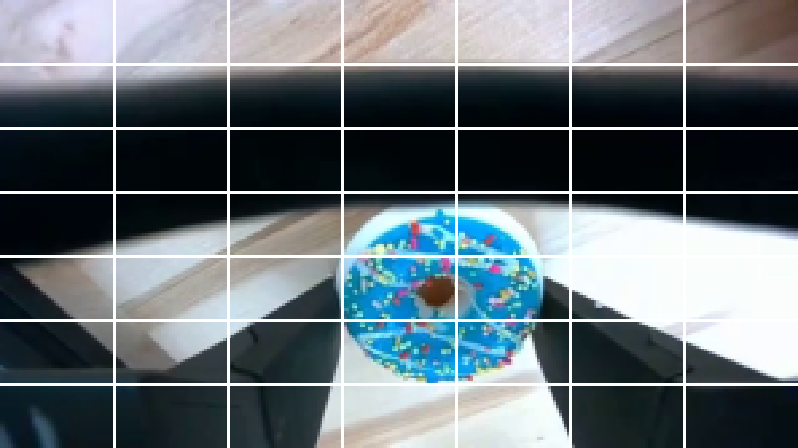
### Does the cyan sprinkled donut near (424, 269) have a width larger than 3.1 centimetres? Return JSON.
{"estimate": true}

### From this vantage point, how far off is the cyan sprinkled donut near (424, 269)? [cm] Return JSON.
{"estimate_cm": 8.9}

